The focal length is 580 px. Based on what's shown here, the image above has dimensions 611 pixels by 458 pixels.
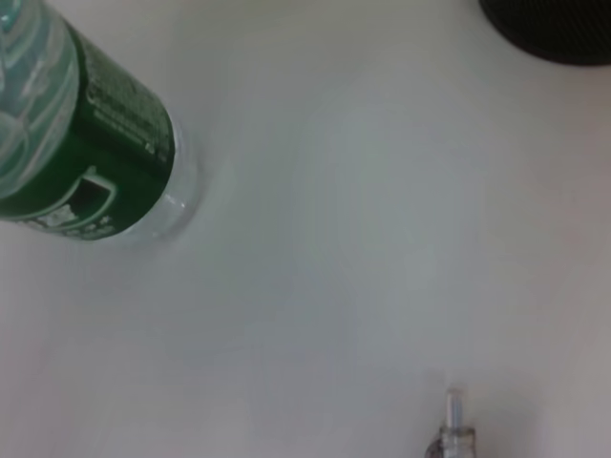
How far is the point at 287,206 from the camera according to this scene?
0.212 metres

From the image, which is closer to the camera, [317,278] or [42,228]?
[42,228]

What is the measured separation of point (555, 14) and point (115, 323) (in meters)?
0.186

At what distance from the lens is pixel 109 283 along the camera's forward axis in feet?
0.724

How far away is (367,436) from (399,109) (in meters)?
0.114

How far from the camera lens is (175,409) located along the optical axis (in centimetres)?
20.6

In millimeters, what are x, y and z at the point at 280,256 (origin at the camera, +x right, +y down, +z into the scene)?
(-11, 9, 209)

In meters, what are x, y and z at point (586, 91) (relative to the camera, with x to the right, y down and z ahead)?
(0.093, -0.047, 0.198)

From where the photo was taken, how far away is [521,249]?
0.632 feet

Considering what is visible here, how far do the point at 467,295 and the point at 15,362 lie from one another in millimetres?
170

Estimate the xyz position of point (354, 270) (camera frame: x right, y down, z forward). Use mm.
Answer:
(15, 14, 203)

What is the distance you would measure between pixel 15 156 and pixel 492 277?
0.475 ft

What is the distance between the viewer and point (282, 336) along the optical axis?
0.203 m

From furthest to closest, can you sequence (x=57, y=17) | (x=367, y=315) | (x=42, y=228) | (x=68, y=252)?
(x=68, y=252) → (x=367, y=315) → (x=42, y=228) → (x=57, y=17)

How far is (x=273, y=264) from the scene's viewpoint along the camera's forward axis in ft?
0.685

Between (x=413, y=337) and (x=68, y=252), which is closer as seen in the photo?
(x=413, y=337)

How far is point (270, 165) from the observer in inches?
8.52

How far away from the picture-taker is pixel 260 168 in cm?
21.7

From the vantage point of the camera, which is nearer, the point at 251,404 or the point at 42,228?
the point at 42,228

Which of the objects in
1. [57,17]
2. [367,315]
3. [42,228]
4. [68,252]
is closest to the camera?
[57,17]

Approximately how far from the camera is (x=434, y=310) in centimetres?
19.5

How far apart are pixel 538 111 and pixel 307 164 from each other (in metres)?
0.082
